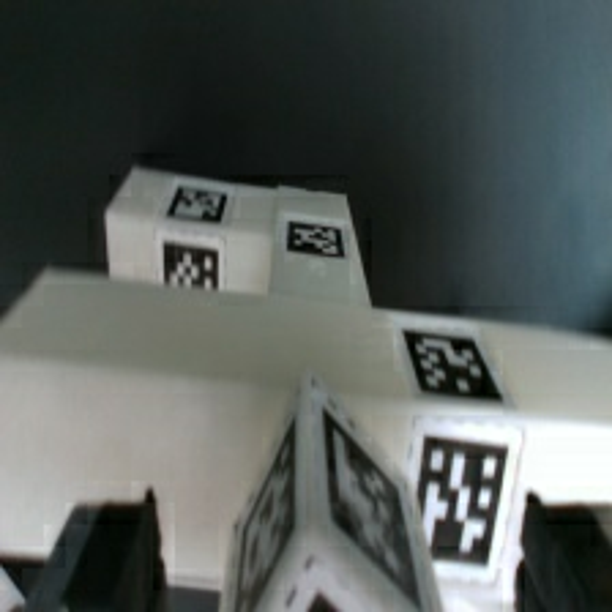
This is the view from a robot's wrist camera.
[INFO] depth reading for point (x=348, y=69): 18.0 cm.
[INFO] Euclidean distance point (x=274, y=96) to point (x=318, y=132): 2.0 cm.
[INFO] viewer distance to point (x=594, y=383): 11.3 cm.
[INFO] camera range to point (x=280, y=53): 17.8 cm.
